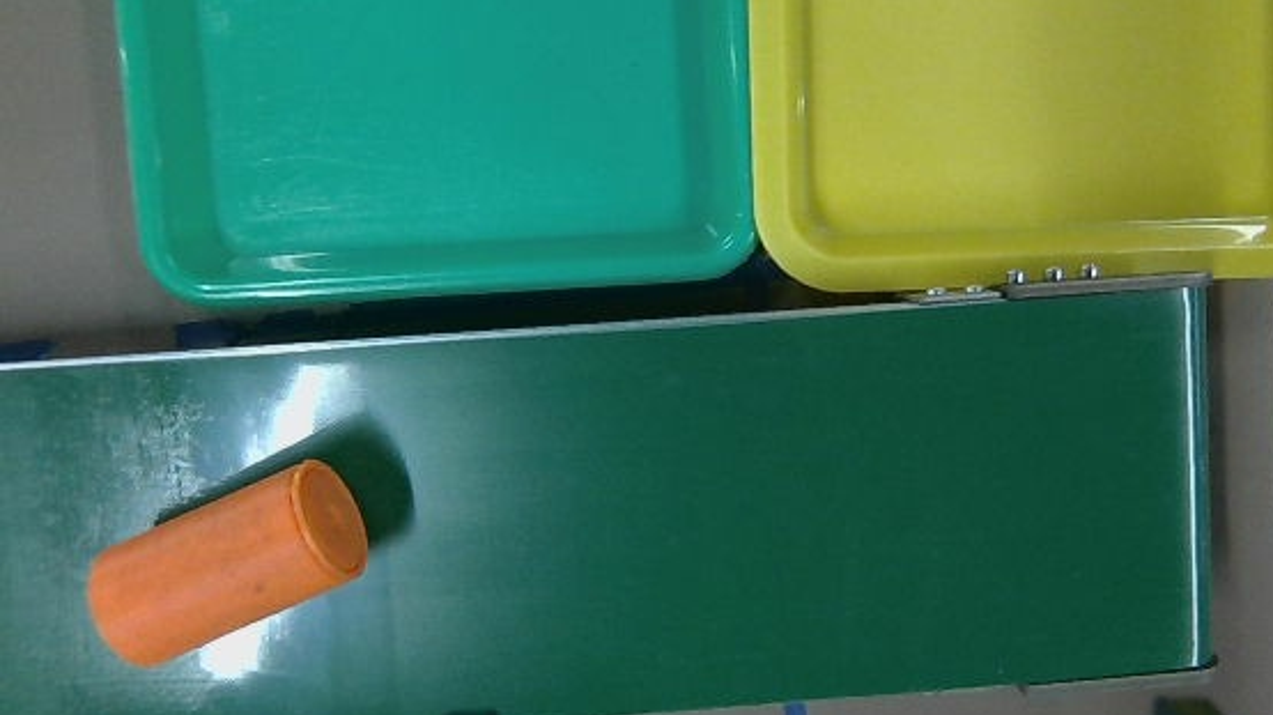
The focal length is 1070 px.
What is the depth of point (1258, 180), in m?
0.472
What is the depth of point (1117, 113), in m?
0.466
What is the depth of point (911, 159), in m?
0.463
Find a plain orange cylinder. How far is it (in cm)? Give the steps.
Position in the image: (283, 539)
Edge pixels: (95, 622), (357, 507)
Span in pixels = sqrt((357 - 95)^2 + (622 - 507)^2) = 286 px
True span: about 9.7 cm
Distance = focal length * true span / span in pixels = 1070 * 9.7 / 286 = 36.3 cm
